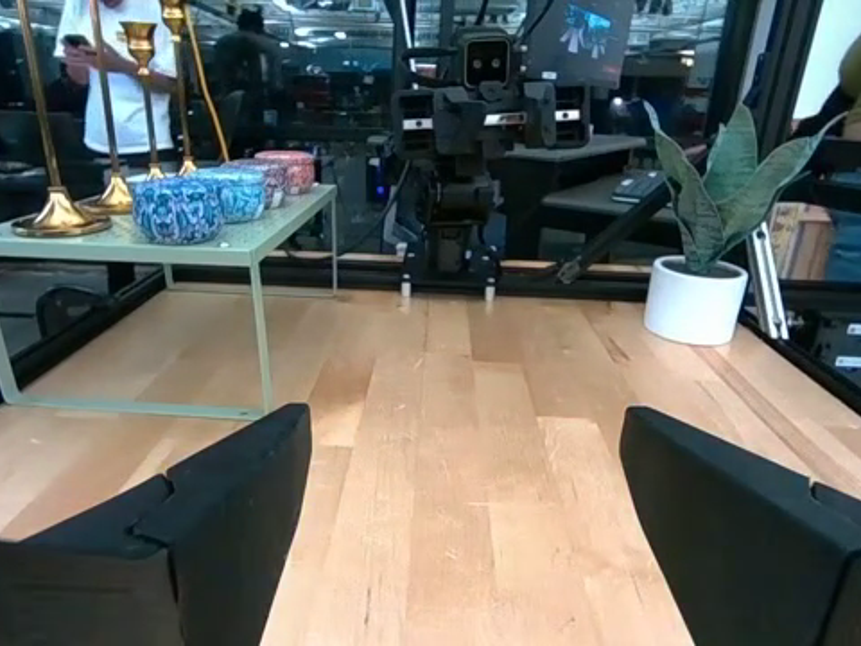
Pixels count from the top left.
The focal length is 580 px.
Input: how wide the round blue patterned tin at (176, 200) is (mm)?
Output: Measured across, the round blue patterned tin at (176, 200) comes to 59 mm.
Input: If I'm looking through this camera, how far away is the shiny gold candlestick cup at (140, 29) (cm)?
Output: From the lens, the shiny gold candlestick cup at (140, 29) is about 53 cm away.
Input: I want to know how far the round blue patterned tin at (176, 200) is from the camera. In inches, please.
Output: The distance from the camera to the round blue patterned tin at (176, 200) is 16 in.
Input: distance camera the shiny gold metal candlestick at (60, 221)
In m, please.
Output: In camera coordinates, the shiny gold metal candlestick at (60, 221) has a depth of 0.43 m.
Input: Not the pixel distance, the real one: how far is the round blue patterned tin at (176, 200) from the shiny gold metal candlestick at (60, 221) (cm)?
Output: The real-world distance between the round blue patterned tin at (176, 200) and the shiny gold metal candlestick at (60, 221) is approximately 10 cm.
